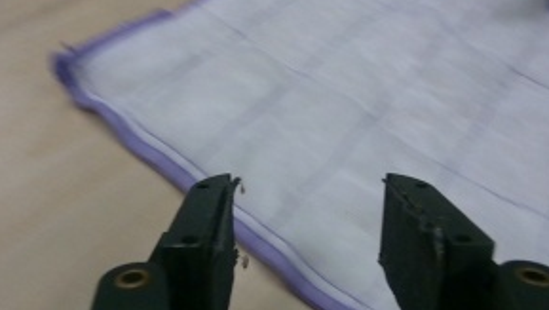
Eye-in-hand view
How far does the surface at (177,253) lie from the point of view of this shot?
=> 71 mm
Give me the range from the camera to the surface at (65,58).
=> 201 mm
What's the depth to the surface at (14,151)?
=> 173 mm
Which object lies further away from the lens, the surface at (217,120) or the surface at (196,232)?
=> the surface at (217,120)
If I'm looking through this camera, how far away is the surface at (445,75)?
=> 230 mm
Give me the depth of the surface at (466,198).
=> 178 mm
